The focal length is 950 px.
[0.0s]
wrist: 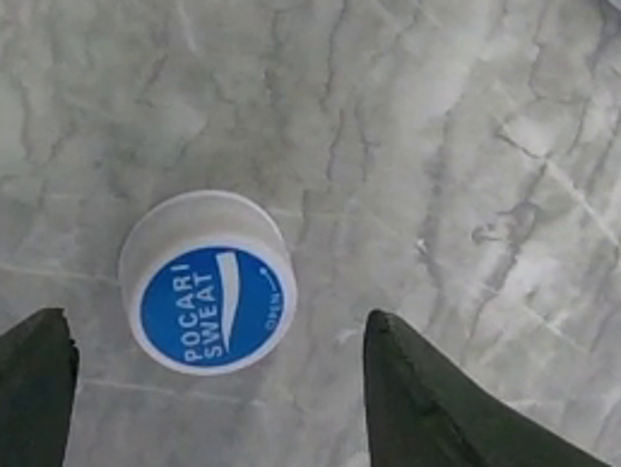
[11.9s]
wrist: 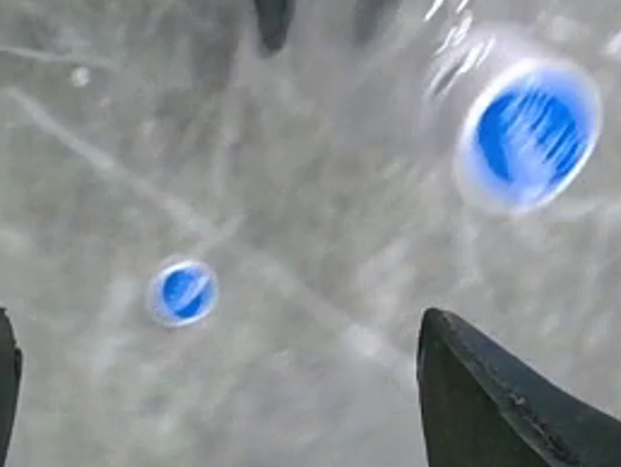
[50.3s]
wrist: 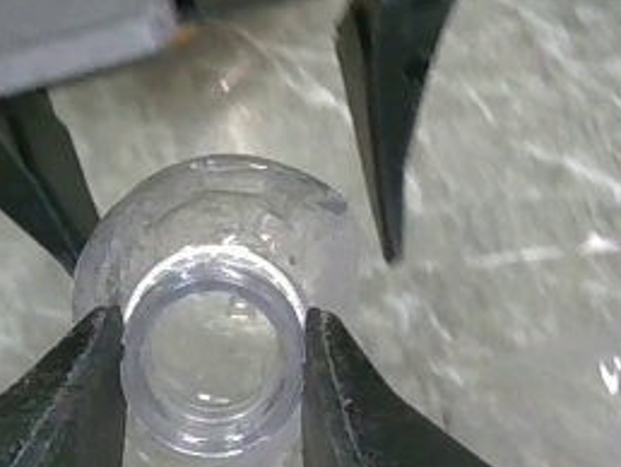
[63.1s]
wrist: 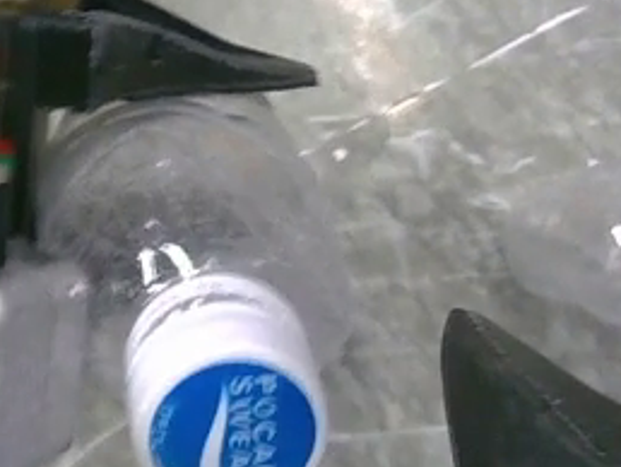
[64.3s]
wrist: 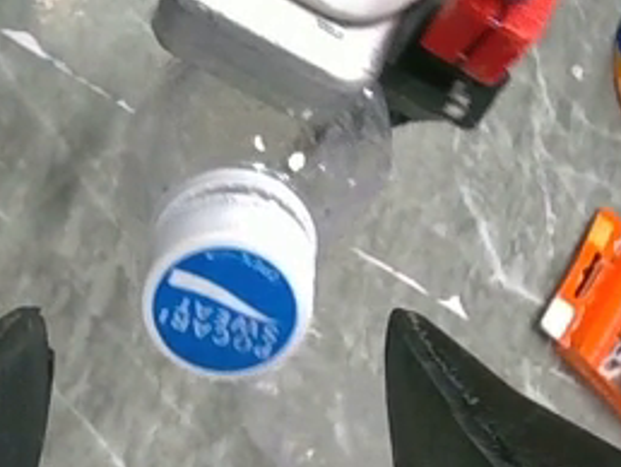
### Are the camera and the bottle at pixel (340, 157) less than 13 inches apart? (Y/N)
Y

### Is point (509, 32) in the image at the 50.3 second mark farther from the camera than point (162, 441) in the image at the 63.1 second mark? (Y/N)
Y

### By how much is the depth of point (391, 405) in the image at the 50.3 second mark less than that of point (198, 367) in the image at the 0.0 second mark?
2.6 inches

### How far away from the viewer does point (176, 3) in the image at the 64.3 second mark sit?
6.6 inches

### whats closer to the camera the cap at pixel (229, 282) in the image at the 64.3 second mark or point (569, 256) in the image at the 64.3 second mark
the cap at pixel (229, 282) in the image at the 64.3 second mark

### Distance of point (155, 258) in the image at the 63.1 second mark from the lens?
6.9 inches

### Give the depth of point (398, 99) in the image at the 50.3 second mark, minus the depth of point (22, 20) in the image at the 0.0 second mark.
4.2 inches

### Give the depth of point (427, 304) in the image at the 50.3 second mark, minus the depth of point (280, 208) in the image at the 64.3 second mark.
15.2 inches

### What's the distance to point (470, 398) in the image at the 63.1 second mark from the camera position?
5.2 inches

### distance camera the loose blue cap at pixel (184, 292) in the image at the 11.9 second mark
17.4 inches

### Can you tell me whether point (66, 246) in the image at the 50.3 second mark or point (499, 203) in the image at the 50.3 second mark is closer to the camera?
point (66, 246) in the image at the 50.3 second mark

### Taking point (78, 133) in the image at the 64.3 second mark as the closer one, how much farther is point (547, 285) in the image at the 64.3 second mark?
6.9 inches

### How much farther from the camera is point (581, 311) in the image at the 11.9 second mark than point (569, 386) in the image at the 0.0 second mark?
13.1 inches

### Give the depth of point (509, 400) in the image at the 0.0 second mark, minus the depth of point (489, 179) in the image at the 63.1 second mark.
-10.2 inches

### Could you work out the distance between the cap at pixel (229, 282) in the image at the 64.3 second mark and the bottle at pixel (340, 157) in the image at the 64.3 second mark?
1.8 inches

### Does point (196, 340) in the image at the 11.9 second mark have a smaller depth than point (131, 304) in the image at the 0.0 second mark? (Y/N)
N

